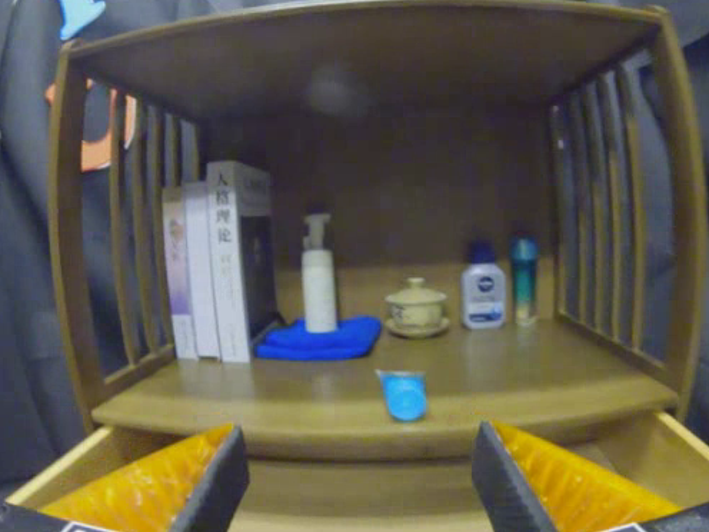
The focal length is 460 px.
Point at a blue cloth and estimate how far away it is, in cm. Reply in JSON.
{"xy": [290, 345], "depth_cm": 54.4}
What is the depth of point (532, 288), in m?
0.644
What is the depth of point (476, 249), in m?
0.642
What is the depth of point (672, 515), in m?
0.064
